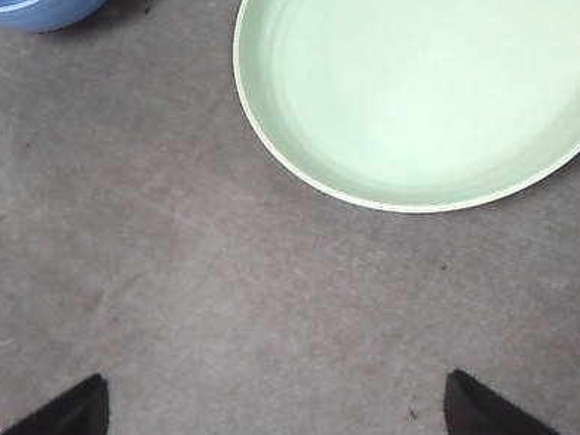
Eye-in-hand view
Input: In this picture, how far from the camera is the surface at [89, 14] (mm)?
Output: 405 millimetres.
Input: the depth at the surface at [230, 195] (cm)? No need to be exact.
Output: 37 centimetres.
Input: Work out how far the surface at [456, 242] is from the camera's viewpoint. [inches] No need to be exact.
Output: 13 inches.
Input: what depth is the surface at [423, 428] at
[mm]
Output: 306 millimetres.
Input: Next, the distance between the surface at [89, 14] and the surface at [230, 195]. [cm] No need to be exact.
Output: 15 centimetres.
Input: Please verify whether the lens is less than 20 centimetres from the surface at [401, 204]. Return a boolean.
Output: False
